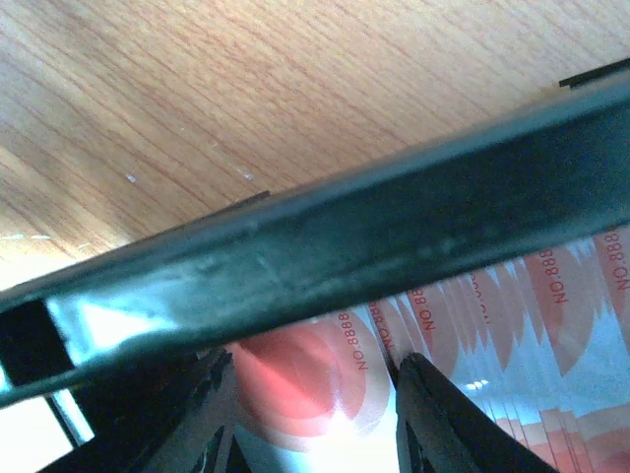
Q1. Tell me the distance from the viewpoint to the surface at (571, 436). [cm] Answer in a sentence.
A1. The surface at (571, 436) is at a depth of 9.5 cm.

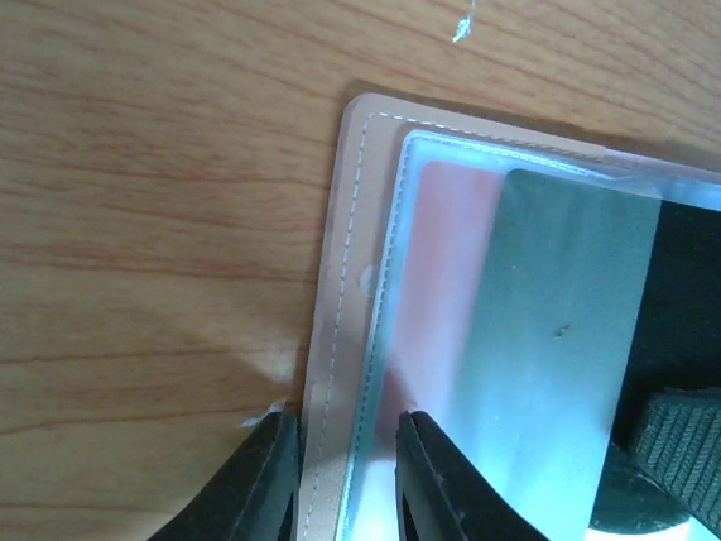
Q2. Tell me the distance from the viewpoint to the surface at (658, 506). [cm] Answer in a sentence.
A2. The surface at (658, 506) is at a depth of 14.0 cm.

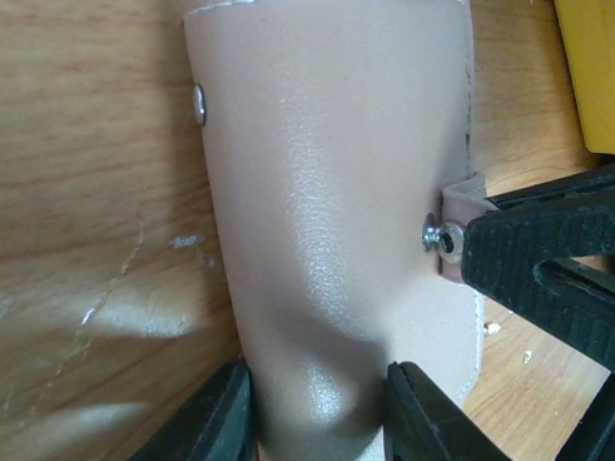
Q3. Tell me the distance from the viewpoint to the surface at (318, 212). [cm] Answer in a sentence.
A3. The surface at (318, 212) is at a depth of 8.1 cm.

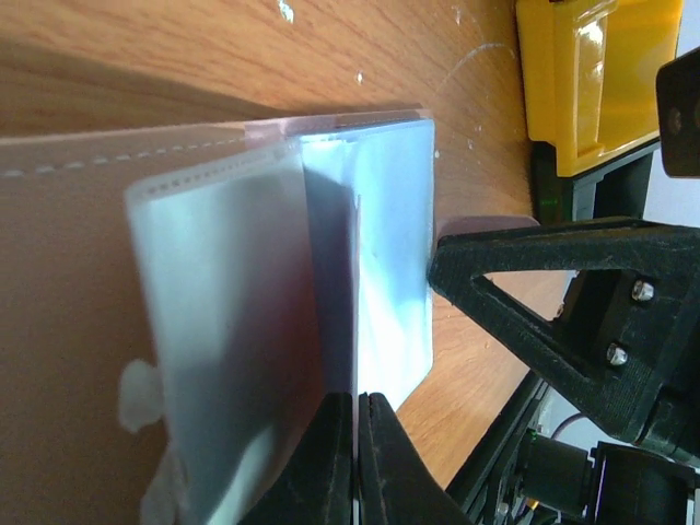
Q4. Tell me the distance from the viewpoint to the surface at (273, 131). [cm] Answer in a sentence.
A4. The surface at (273, 131) is at a depth of 9.3 cm.

